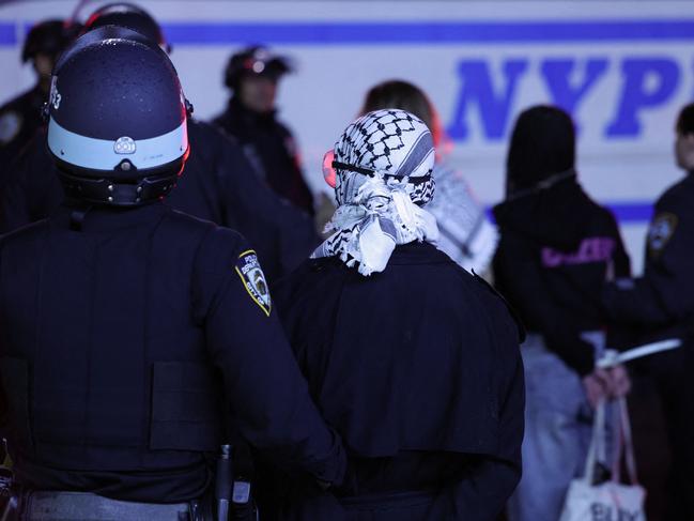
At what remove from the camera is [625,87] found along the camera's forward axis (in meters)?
13.4

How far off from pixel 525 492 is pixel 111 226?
12.2 feet

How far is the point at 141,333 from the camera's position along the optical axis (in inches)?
177

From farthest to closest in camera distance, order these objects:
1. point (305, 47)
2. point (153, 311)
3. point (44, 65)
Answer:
1. point (305, 47)
2. point (44, 65)
3. point (153, 311)

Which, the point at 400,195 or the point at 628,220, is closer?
the point at 400,195

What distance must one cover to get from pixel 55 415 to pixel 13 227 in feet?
6.47

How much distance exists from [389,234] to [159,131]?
56 centimetres

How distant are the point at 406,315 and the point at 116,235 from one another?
2.17 feet

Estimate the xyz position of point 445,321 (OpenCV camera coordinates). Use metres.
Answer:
(0.20, 0.12, 4.92)

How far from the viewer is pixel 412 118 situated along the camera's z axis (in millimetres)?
5168

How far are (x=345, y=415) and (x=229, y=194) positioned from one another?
2.08m

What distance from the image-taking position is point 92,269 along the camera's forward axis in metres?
4.52

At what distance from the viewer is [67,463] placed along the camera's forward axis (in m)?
4.54

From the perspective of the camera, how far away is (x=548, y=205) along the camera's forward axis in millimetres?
7859

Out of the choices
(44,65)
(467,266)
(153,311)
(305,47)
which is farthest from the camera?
(305,47)

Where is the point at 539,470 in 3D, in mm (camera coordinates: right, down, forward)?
(623, 679, 8000)

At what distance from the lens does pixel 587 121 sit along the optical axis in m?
13.5

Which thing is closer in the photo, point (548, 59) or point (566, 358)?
point (566, 358)

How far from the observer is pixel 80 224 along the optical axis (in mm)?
4527

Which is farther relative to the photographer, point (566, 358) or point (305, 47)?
point (305, 47)

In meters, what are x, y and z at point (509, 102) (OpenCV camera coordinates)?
(0.88, -0.85, 13.32)

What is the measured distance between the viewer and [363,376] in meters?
4.87

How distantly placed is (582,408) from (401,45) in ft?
17.8
